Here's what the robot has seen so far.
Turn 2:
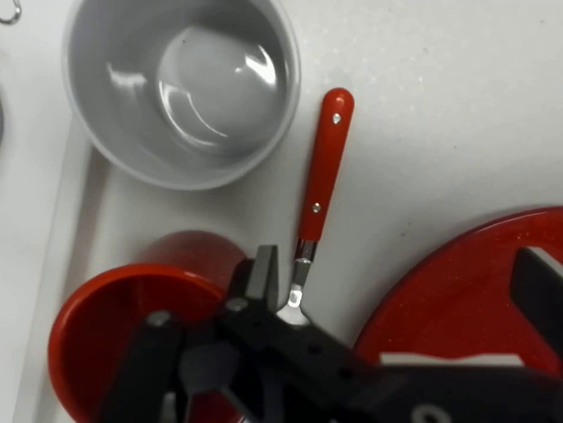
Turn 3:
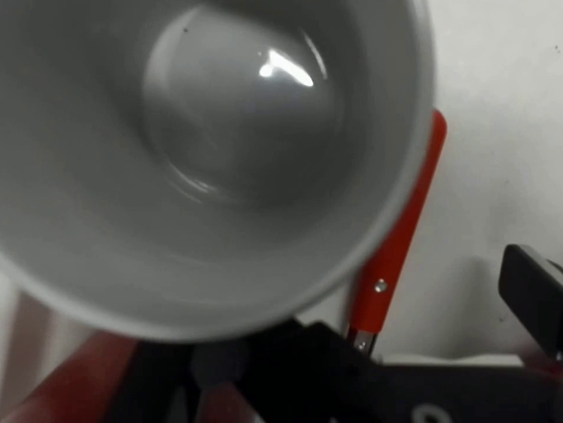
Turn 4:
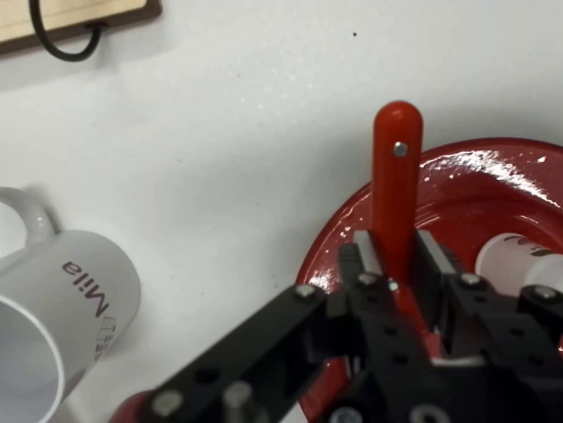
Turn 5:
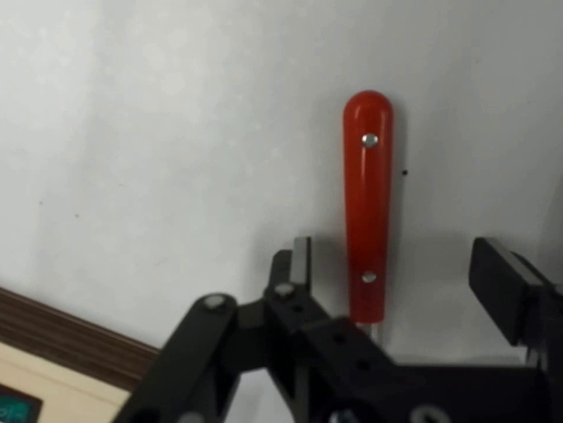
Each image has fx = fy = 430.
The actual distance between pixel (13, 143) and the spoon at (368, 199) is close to 14 cm.
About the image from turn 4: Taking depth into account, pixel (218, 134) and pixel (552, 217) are 22 cm apart.
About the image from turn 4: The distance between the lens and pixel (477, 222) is 27 cm.
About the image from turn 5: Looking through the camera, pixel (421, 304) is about 17 cm away.
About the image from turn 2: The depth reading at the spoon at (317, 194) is 25 cm.
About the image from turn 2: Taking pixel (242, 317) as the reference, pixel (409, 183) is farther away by 14 cm.
